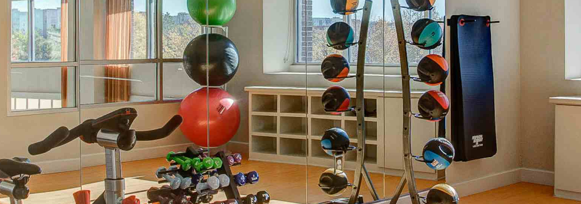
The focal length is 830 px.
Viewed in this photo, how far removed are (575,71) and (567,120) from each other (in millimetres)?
623

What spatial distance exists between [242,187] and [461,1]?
241 cm

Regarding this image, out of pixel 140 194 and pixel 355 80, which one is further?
pixel 355 80

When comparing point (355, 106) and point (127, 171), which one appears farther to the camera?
point (355, 106)

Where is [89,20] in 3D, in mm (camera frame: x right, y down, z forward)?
(-913, -370, 3856)

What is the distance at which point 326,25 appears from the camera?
520 cm

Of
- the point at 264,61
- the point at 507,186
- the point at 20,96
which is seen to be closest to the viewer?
the point at 20,96

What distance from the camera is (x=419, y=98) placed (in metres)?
5.52

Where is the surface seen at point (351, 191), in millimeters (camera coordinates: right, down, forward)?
(415, 600, 5546)

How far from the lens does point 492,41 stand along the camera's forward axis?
6.51m

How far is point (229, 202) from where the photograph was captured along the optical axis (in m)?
4.10

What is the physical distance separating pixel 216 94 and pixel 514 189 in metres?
3.16

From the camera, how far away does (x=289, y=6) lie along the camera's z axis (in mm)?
5009

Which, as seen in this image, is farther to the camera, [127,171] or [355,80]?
[355,80]

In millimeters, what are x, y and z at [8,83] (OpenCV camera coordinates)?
(-1193, -78, 3582)

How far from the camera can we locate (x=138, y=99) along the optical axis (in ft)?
13.4

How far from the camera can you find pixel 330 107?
5.20m

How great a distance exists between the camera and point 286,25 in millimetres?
4993

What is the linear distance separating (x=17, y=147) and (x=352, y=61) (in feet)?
7.92

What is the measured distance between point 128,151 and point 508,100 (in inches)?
151

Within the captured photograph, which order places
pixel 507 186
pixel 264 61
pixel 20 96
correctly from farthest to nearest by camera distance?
pixel 507 186 → pixel 264 61 → pixel 20 96

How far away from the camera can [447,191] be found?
5136mm

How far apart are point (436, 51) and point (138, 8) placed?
283 cm
